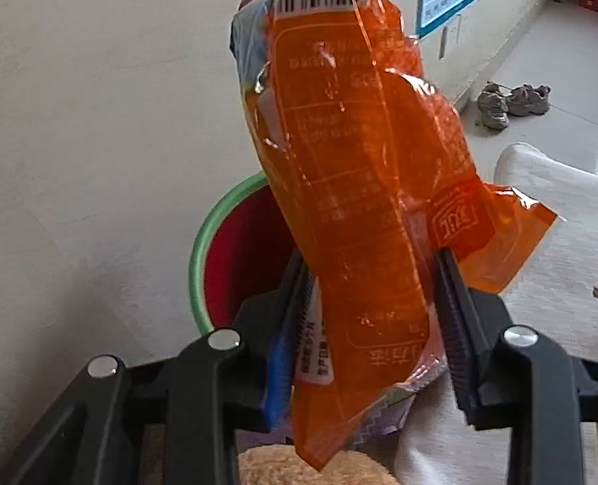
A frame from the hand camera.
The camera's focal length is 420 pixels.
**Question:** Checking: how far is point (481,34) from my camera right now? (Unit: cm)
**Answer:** Maybe 105.7 centimeters.

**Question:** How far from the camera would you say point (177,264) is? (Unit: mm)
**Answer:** Somewhere near 517 millimeters.

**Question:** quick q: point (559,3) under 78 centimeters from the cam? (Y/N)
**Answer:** N

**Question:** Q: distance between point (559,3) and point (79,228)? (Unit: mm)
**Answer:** 2612 millimeters

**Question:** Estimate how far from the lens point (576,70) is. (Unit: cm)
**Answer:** About 132.9 centimeters from the camera.

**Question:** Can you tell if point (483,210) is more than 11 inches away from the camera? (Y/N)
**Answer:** N

